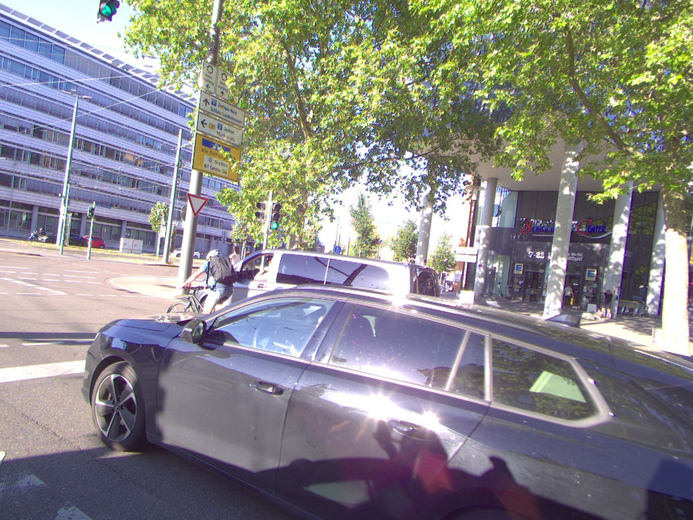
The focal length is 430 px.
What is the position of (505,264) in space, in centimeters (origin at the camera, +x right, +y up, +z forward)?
(1471, -46, 4058)

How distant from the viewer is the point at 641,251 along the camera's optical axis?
113 feet

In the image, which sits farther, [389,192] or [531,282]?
[531,282]

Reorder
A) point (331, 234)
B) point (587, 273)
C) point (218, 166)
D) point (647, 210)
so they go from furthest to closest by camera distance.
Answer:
point (331, 234) → point (647, 210) → point (587, 273) → point (218, 166)

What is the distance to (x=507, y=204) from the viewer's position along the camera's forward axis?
134ft

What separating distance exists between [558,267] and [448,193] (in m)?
7.00

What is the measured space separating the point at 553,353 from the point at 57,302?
1074 cm

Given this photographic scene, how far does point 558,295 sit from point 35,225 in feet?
194

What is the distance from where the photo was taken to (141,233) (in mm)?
66565

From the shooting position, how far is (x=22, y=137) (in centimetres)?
5055

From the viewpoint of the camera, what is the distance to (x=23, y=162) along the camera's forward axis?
5095 centimetres

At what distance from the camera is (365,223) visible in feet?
127

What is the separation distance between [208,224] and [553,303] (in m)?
64.7

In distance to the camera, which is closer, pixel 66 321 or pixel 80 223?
pixel 66 321

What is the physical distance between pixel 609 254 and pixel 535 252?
5.03m

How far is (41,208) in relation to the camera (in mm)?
53825

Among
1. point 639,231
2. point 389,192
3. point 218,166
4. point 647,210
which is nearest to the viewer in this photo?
point 218,166

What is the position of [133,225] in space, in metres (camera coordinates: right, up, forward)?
(-33.18, 5.10, 64.89)

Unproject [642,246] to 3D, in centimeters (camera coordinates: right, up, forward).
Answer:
(2284, 98, 3447)

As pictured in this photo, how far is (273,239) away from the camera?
15.7 metres

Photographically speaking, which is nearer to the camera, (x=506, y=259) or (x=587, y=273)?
(x=587, y=273)

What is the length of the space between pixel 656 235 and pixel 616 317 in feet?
30.8

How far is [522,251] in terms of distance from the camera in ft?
117
